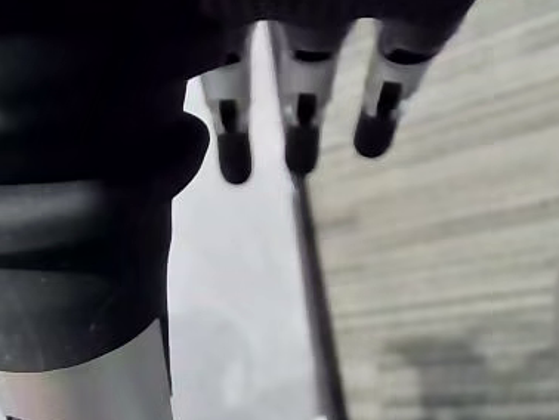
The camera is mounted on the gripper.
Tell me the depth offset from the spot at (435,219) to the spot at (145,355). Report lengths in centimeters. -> -48.8 cm
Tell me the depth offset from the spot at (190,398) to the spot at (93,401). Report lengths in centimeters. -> -30.0 cm
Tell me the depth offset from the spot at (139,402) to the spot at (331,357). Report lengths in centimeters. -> 51.8 cm
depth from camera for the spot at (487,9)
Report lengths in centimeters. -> 56.3 cm
